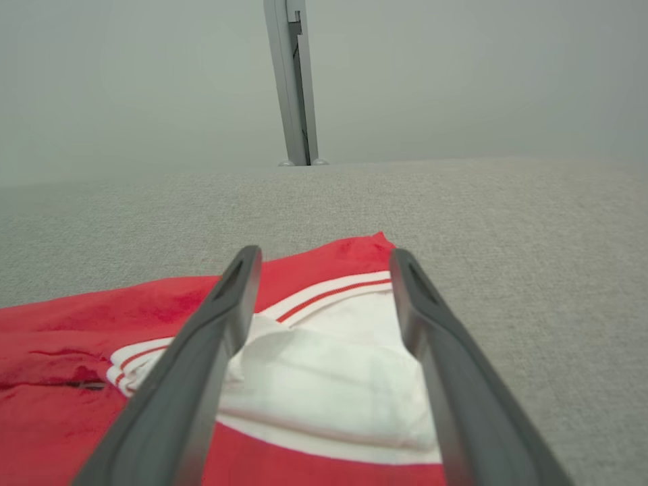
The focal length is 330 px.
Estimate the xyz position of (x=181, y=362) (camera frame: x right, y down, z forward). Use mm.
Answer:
(-30, 25, 69)

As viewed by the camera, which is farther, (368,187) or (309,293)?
(368,187)

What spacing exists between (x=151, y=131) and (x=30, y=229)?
41.6 cm

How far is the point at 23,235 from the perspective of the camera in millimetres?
305

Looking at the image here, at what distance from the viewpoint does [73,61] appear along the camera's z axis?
1.948 feet

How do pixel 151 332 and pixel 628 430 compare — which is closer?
pixel 628 430

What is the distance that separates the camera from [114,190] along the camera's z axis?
37.2 centimetres

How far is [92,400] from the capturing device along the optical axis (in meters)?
0.158

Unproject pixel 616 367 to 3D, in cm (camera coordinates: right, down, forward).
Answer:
(14.6, 6.2, 15.7)

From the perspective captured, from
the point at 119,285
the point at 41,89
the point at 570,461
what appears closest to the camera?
the point at 570,461

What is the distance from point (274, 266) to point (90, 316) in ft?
0.359

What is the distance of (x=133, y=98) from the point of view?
0.627m

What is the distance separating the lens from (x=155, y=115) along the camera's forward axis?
644 mm

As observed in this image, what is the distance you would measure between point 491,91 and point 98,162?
0.804m

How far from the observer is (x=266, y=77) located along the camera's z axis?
0.589m

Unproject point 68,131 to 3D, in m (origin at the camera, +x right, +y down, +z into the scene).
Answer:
(-0.532, -0.231, 0.680)

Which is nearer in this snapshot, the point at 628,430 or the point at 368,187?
the point at 628,430

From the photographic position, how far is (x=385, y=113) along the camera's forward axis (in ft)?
1.997

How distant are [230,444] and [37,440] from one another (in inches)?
3.58

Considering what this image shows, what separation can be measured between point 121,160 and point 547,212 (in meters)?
0.777

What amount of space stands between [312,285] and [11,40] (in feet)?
2.602

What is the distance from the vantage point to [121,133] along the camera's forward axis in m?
0.671

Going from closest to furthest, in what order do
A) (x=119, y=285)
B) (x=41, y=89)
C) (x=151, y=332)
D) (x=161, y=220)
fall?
(x=151, y=332), (x=119, y=285), (x=161, y=220), (x=41, y=89)
